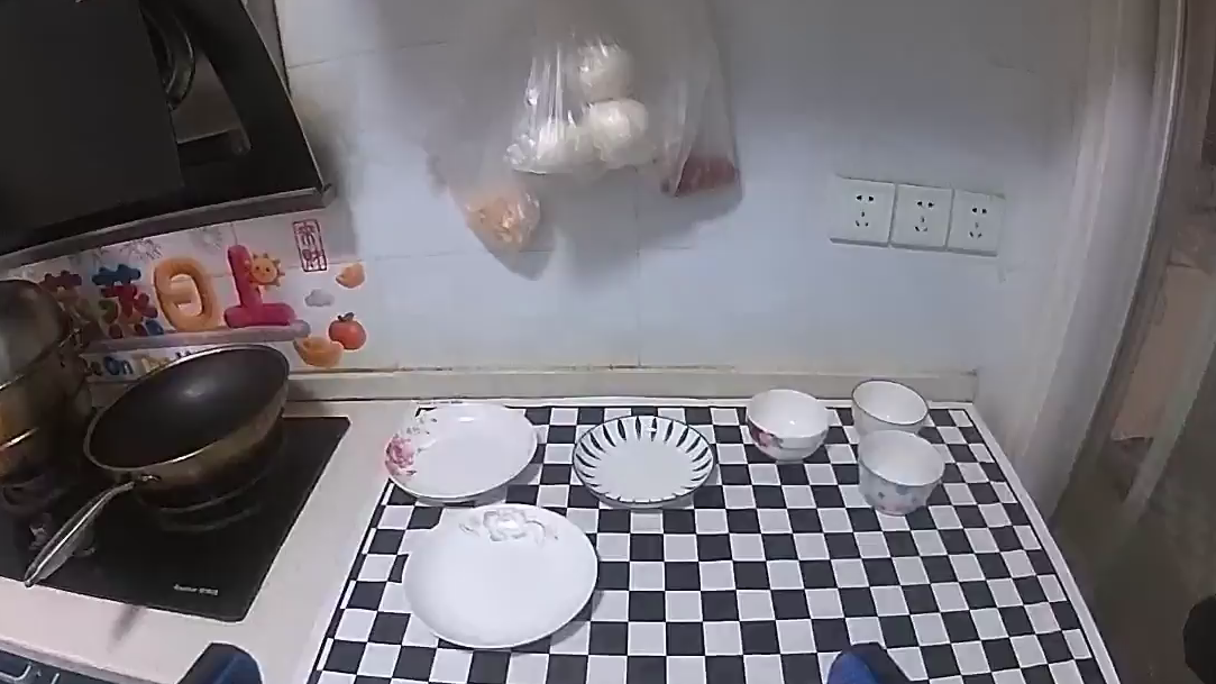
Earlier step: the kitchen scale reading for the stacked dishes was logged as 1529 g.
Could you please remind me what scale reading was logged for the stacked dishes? The logged scale reading for the stacked dishes was 1529 g.
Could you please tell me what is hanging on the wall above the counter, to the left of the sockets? Plastic bags with things inside
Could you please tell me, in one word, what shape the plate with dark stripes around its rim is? Round
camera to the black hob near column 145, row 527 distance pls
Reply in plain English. Roughly 830 millimeters from the viewpoint.
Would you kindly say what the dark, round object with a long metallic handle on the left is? A frying pan or wok
